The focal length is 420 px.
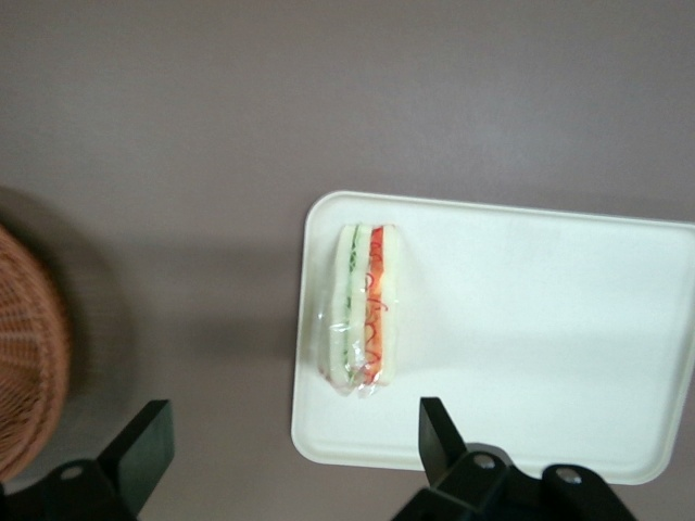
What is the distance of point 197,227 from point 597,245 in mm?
367

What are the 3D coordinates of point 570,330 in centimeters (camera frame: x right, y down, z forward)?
(21.0, 6.1, 39.9)

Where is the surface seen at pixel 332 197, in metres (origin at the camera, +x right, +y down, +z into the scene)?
(-0.016, -0.062, 0.375)

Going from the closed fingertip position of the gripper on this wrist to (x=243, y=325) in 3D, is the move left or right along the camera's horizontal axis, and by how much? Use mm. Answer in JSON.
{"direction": "left", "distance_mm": 89}

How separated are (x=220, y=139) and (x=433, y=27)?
0.672ft

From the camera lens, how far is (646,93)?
1.194 feet

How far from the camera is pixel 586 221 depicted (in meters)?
0.382

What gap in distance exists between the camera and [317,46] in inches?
13.95

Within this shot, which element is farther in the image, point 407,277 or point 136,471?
point 407,277

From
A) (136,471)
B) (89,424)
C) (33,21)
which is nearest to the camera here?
(136,471)

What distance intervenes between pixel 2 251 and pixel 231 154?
19.2 cm

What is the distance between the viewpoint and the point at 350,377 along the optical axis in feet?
0.970

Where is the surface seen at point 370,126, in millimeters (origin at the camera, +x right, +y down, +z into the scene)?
(18, -122, 367)

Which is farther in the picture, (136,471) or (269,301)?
(269,301)

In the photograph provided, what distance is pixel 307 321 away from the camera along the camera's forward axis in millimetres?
395

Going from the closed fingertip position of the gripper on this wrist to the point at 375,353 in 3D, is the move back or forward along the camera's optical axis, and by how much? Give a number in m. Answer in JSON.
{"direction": "forward", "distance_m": 0.140}

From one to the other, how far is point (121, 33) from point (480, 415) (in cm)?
47.4

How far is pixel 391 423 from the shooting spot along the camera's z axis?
415mm

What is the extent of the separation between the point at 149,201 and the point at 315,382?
0.744 feet

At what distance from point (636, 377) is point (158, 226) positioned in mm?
477

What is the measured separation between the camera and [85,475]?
0.102m

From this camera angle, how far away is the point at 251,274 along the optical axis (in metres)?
0.389

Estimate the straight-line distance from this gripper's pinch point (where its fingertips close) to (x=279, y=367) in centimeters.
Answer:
25.2

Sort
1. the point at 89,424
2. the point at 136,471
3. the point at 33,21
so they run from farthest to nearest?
the point at 89,424 > the point at 33,21 > the point at 136,471

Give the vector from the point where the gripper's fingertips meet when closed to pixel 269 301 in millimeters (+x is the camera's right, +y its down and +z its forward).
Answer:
(-63, -20, 230)

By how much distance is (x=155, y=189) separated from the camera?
0.374 m
